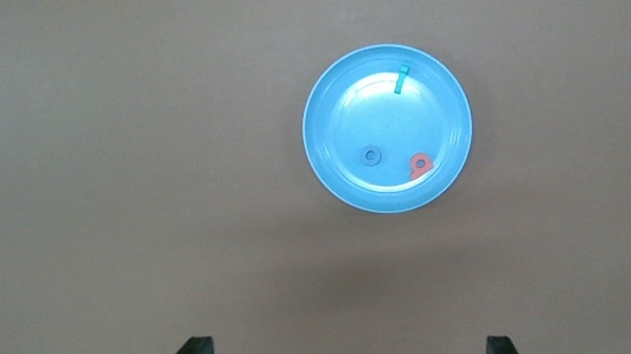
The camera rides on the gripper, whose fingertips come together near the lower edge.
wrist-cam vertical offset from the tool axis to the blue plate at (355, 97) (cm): 12 up
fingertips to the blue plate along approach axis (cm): 40
